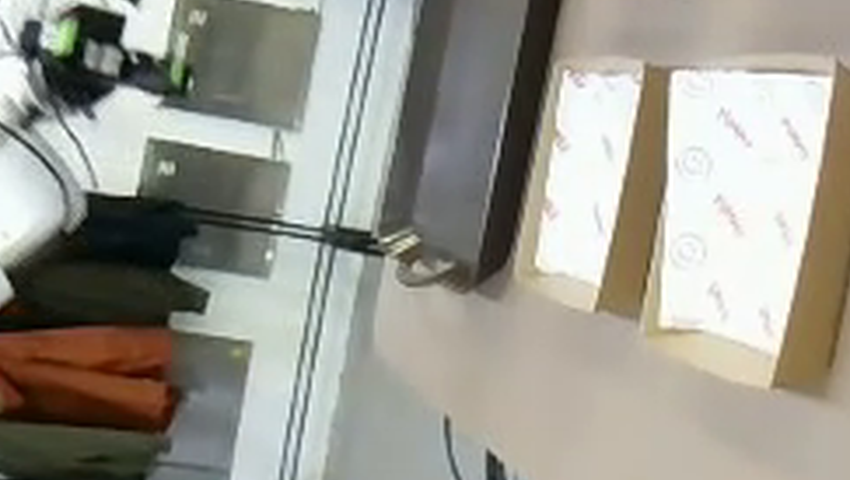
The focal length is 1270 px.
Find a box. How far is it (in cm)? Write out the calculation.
Pixel: (764, 197)
Edges: (728, 381), (782, 56)
Size in the image = sqrt((782 - 728)^2 + (381 - 56)^2) = 329 px
Physical size ≈ 15.4 cm
Distance = focal length * physical size / size in the image = 1270 * 15.4 / 329 = 59.4 cm
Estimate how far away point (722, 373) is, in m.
0.586
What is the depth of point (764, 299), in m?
0.569
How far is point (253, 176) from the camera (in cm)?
410.7
